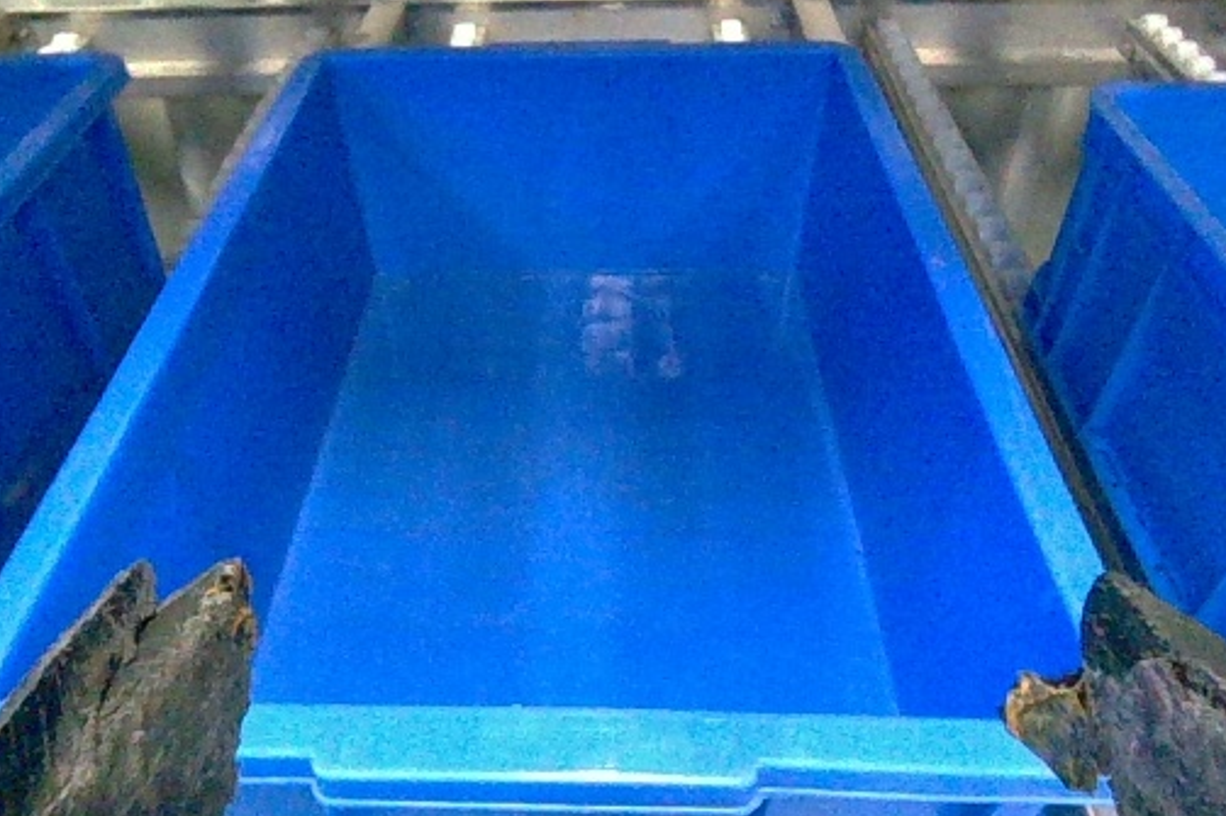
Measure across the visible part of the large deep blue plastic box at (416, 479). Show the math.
True size ≈ 36.0 cm
Opposite edges: (62, 472), (1066, 492)
Size in the image = √((1066 - 62)² + (492 - 472)²) = 1004 px
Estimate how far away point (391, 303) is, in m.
0.726
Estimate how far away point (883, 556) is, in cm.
50.1
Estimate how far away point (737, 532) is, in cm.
55.0
